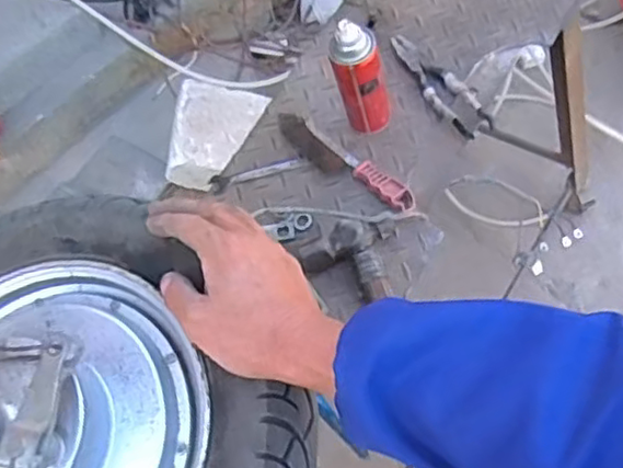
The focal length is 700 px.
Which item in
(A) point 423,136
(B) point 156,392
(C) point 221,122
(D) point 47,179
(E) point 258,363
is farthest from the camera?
(D) point 47,179

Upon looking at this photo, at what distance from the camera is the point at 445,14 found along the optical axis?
1.048m

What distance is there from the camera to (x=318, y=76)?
104.5 cm

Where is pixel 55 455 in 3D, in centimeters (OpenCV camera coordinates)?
(-16.7, 14.5, 46.9)

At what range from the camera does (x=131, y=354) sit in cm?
53.3

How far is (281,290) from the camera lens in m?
0.474

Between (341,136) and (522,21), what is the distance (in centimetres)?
31.6

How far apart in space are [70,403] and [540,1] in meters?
0.860

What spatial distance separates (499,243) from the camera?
168.7 centimetres

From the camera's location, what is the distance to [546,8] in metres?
1.014

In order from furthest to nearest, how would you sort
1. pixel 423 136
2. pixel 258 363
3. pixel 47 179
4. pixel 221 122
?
pixel 47 179
pixel 221 122
pixel 423 136
pixel 258 363

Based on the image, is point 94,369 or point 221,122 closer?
point 94,369

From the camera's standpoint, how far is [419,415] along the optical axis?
39.1 centimetres

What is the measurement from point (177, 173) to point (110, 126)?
288 millimetres

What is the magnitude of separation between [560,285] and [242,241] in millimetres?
1333

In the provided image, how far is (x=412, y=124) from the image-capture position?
0.974 m

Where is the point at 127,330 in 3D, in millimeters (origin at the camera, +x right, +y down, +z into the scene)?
(-139, 74, 544)

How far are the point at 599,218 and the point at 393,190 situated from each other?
943 millimetres

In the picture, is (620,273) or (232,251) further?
(620,273)

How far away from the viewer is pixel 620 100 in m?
1.952

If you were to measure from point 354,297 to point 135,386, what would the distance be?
1.294ft

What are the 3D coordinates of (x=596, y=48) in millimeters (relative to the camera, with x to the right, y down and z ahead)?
(809, -526, 1972)

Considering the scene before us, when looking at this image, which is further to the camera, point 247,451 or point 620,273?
point 620,273
